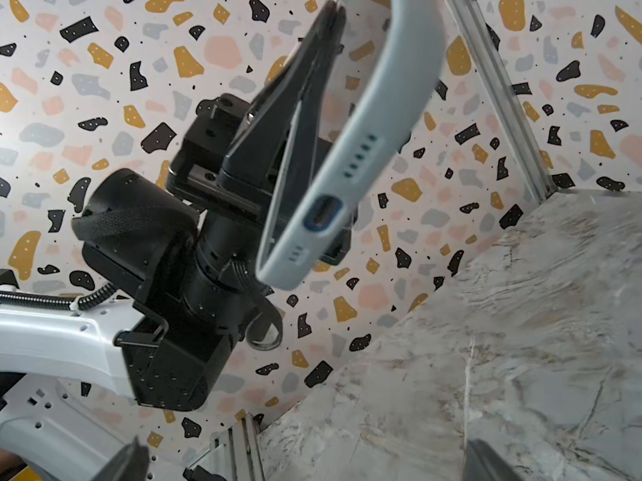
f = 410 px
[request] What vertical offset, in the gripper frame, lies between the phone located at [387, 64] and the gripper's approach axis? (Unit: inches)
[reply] Up 3.2 inches.
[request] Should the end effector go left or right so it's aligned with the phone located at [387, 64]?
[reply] Right.
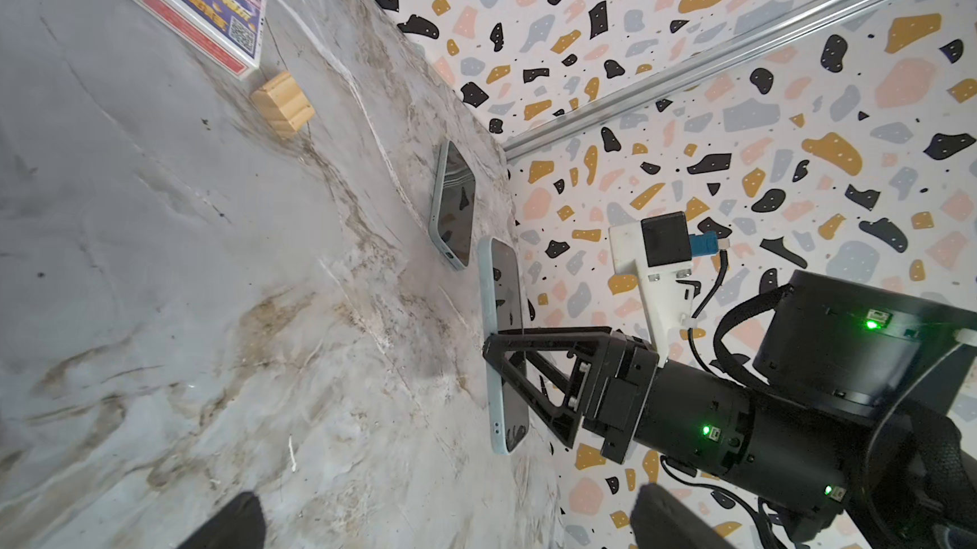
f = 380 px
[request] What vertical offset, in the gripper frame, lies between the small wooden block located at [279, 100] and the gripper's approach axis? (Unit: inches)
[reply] Up 3.3 inches.
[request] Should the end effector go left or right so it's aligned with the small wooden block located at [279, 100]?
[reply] Left.
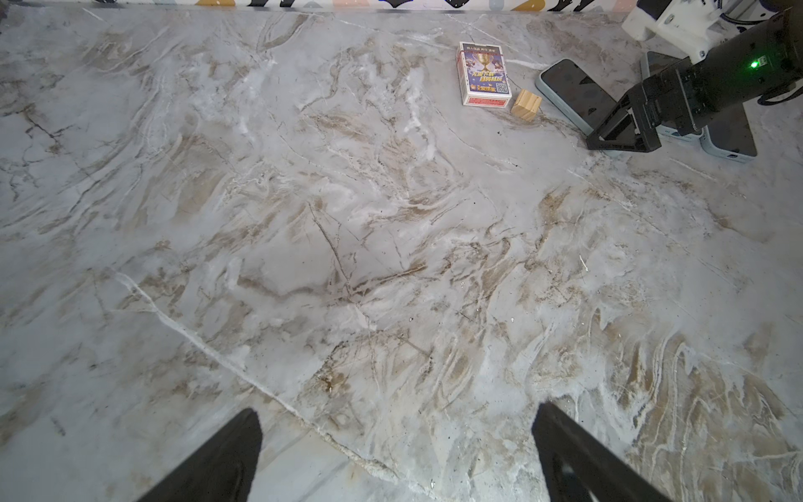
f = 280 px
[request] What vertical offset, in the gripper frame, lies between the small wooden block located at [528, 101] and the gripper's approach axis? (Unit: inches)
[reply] Up 4.0 inches.
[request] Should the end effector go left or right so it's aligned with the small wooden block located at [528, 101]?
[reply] Right.
